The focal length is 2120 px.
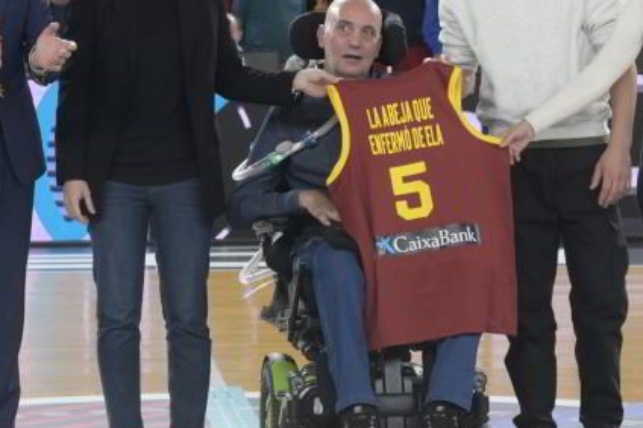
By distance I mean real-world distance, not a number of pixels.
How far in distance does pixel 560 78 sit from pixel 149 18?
1.31m

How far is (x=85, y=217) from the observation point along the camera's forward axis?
6.51 metres

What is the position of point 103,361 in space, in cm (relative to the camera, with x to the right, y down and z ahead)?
(-68, 46, 660)

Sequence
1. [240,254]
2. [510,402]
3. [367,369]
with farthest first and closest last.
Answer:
[240,254] → [510,402] → [367,369]

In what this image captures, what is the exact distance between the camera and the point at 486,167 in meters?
6.51

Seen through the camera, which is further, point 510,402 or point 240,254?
point 240,254

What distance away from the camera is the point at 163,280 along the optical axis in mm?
6656

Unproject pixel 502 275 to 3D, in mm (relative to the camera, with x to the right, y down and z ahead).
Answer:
(548, 185, 6477)

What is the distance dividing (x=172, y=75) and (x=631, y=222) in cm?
711

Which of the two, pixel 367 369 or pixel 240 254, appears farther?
pixel 240 254

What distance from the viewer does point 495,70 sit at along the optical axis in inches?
266

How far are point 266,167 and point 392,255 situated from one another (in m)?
0.48

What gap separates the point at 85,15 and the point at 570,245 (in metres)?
1.70

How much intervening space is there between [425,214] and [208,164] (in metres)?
0.69

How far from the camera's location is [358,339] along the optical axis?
6364 millimetres

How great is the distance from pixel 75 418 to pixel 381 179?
6.10 ft

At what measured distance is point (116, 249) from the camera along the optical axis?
21.5ft

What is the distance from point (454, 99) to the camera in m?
6.51

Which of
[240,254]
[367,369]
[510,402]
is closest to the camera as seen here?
[367,369]

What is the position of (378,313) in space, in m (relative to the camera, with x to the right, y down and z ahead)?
(0.17, 0.30, 6.36)

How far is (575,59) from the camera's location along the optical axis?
6702 mm

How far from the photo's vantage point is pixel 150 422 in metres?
7.65

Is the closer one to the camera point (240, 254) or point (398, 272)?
point (398, 272)
